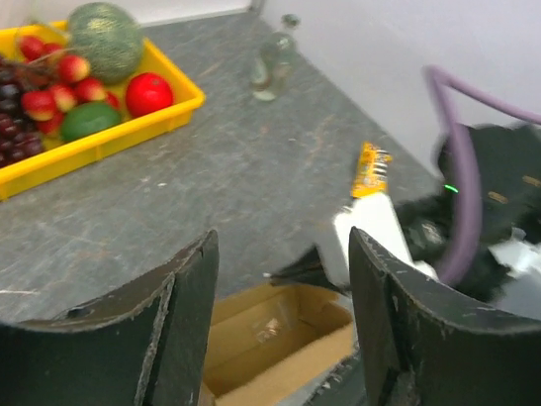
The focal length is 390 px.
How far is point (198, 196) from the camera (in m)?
0.58
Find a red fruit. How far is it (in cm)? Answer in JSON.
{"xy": [148, 91], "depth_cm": 58.2}
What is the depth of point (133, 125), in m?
0.54
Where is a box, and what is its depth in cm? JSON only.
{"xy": [276, 337], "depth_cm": 48.3}
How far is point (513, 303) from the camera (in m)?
0.68
